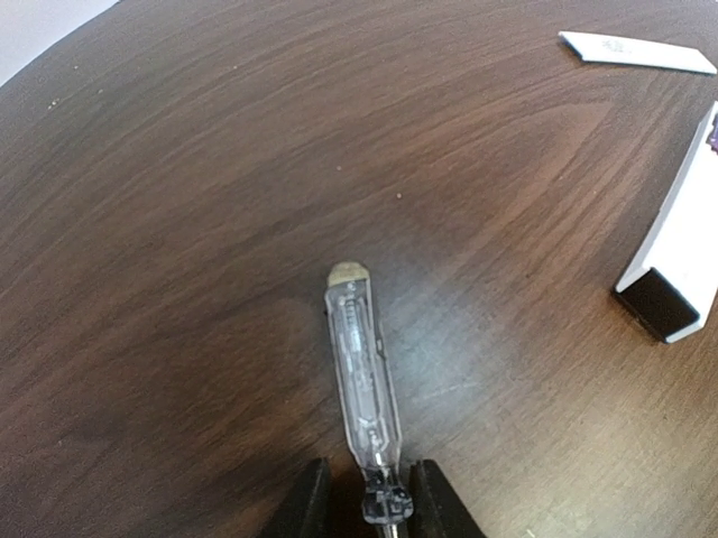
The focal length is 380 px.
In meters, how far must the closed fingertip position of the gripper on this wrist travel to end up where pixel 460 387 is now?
0.036

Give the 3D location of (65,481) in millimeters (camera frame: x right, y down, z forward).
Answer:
(-112, 74, 95)

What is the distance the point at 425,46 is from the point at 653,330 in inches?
6.85

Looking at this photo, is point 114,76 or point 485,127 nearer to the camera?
point 485,127

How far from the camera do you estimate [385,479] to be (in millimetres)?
88

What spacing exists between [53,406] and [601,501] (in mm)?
197

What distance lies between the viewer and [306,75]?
0.556ft

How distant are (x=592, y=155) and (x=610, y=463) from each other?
0.124 metres

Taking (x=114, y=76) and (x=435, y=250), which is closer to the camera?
(x=435, y=250)

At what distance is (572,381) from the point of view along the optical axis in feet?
0.341

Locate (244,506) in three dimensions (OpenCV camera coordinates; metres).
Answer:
(-0.037, 0.067, 0.094)

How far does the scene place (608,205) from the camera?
0.424 feet

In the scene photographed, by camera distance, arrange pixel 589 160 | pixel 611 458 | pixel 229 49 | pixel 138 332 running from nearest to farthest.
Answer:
pixel 611 458
pixel 138 332
pixel 589 160
pixel 229 49

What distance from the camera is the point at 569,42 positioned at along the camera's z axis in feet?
0.570

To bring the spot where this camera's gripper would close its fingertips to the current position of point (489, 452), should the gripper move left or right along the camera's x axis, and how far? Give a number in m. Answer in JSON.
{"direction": "right", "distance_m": 0.034}

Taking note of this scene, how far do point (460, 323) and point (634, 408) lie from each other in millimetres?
67

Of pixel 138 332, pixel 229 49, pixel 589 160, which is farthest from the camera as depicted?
pixel 229 49

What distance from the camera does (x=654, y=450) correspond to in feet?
0.299

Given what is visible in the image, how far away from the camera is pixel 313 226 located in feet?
0.430

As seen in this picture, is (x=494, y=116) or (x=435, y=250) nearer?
(x=435, y=250)

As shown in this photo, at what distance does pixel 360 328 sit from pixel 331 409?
26 mm

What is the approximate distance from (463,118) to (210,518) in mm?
178

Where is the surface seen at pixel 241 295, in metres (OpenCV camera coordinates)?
(-0.043, 0.005, 0.122)

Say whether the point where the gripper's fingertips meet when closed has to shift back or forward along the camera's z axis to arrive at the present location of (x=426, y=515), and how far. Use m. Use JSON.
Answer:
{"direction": "back", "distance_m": 0.022}

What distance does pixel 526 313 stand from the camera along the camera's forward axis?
11.4 centimetres

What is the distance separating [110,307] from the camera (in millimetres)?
123

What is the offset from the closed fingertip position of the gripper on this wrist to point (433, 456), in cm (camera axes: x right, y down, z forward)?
(1.7, -0.3, 0.5)
